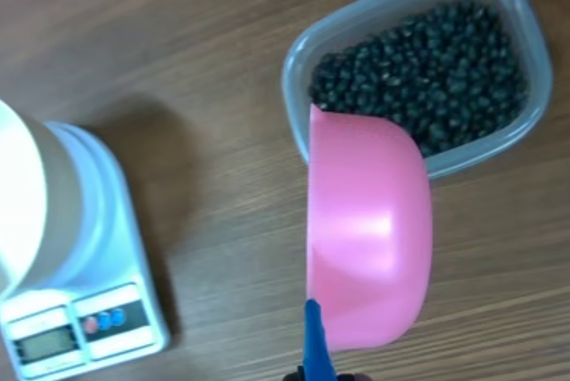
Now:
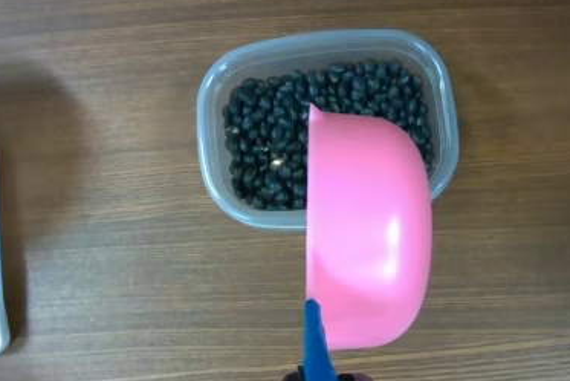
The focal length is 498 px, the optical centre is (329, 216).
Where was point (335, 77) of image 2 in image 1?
[408, 31]
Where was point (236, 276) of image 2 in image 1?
hidden
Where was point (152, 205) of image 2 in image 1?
[263, 196]
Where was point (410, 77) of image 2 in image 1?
[484, 10]
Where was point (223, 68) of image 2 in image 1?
[300, 48]
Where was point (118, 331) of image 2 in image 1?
[256, 315]
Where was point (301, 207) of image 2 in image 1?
hidden
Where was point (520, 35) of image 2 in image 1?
out of view
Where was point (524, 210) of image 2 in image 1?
out of view
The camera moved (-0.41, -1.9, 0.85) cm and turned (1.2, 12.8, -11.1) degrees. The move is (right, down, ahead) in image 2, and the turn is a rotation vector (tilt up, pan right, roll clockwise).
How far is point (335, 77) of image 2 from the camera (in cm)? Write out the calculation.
Same point in image 1: (408, 31)
Lens distortion: small
With the camera's turn undone = (408, 31) rotated by (-1.2, -12.8, 11.1) degrees = (329, 53)
Disparity in y = 53 - 77 = -24 px
Pixels from centre = 53 - 216 = -163 px
Depth = (focal length * move down - pixels from centre * move ahead) / disparity = (498 * (-1.9) - (-163) * 0.85) / (-24) = (-946.2 - (-138.55)) / (-24) = -807.65 / (-24) = 33.7 cm
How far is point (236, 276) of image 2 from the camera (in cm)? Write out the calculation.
Same point in image 1: hidden, so can't triangulate
Depth by eye ~ 37.6 cm
